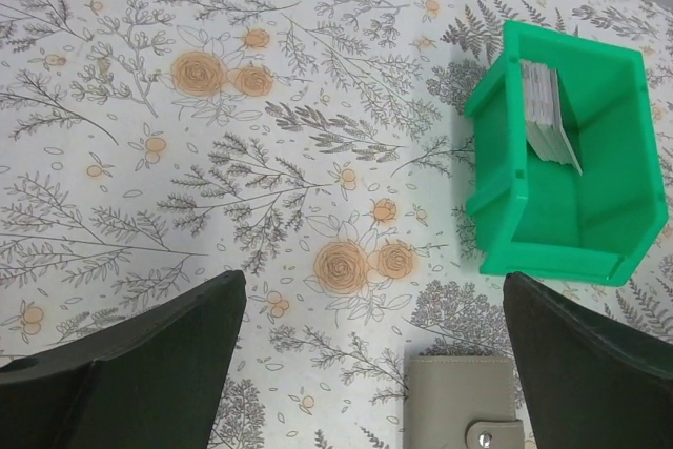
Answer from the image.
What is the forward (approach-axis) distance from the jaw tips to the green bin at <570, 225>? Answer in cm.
~16.5 cm

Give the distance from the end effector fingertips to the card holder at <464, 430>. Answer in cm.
~19.5 cm

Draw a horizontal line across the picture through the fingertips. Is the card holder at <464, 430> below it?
Yes

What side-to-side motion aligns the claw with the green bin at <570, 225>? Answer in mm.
Right: 163 mm

